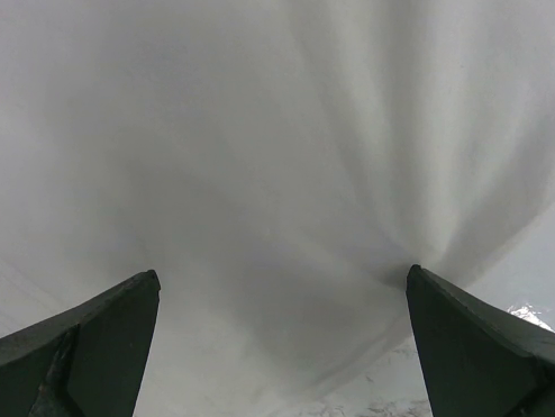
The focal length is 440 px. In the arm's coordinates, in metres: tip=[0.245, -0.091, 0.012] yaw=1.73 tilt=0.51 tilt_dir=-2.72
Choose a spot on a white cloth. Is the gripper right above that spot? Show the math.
White cloth: at (278, 129)
Where the gripper would land: (284, 272)
Gap right in the picture ≈ -0.001 m
Gap up in the picture ≈ 0.050 m
Picture right, in the arm's axes = (cos(yaw), sin(yaw)) = (cos(1.73), sin(1.73)) = (-0.159, 0.987)
Picture up, in the arm's axes = (-sin(yaw), cos(yaw)) = (-0.987, -0.159)
Move = gap right × picture right + gap up × picture up = -0.001 × (-0.159, 0.987) + 0.050 × (-0.987, -0.159) = (-0.049, -0.009) m
New position = tip + move = (0.245, -0.091) + (-0.049, -0.009) = (0.196, -0.100) m
Length of the move = √((-0.049)² + (-0.009)²) = 0.050 m
Lined up (within 0.02 m)? 0.050 ≥ 0.02, so no
